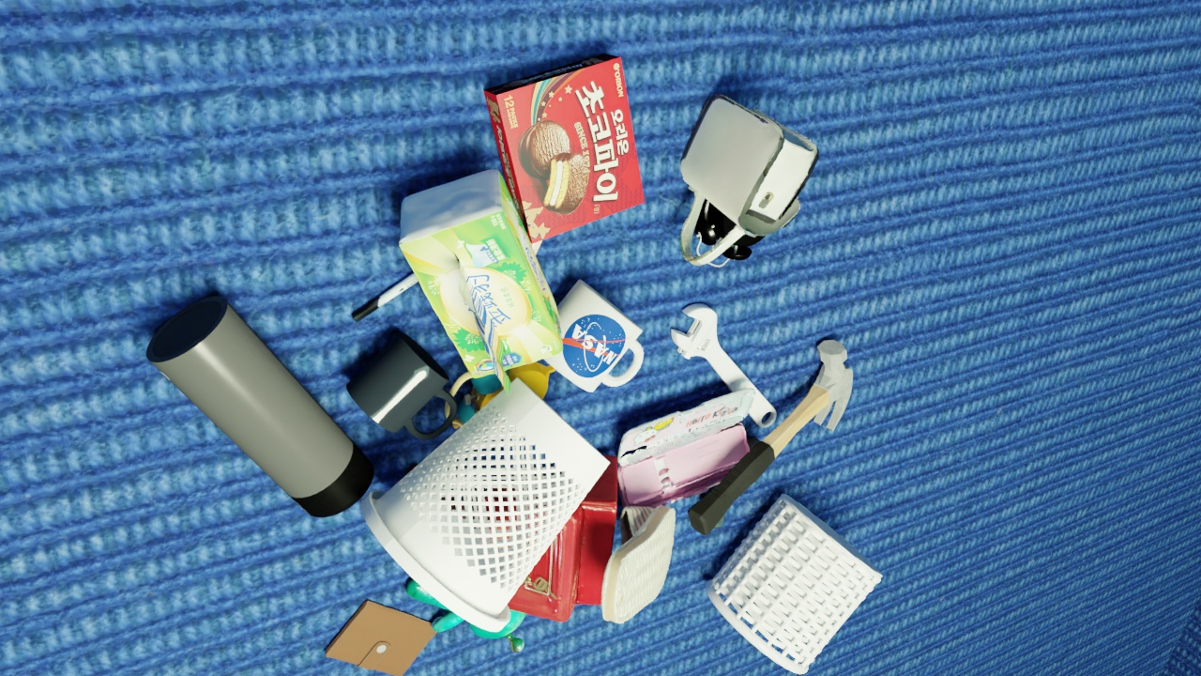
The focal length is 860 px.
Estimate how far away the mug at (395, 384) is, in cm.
89.0
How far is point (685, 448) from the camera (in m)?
1.113
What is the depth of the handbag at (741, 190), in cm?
93.0
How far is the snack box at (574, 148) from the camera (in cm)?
87.0
